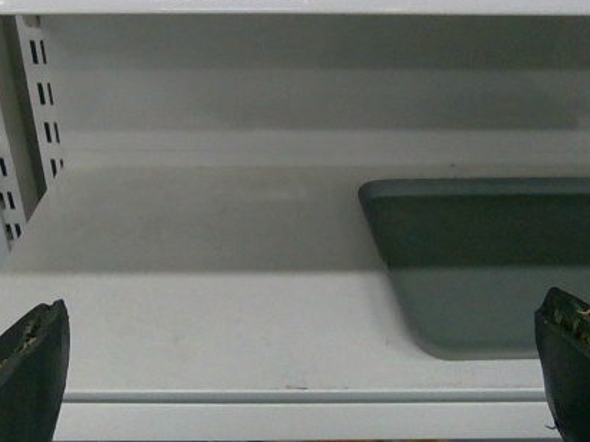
Query: How far is the spot at pixel (32, 236) from me, looking through this camera?
Result: around 21.8 inches
Query: How far is the spot at pixel (340, 233) from me, looking through this camera?
Result: around 22.6 inches
Query: How far is the spot at pixel (106, 232) from me, looking through this camera?
Result: around 22.2 inches
Query: How far is the spot at pixel (340, 351) from me, looking through this camera?
Result: around 17.4 inches
Query: How far is the spot at pixel (547, 349) from me, looking through this camera?
Result: around 4.0 inches
Query: How far is the spot at pixel (255, 351) from me, looking through this camera?
Result: around 17.3 inches
Query: i need the depth for the spot at pixel (403, 313)
Result: around 18.9 inches
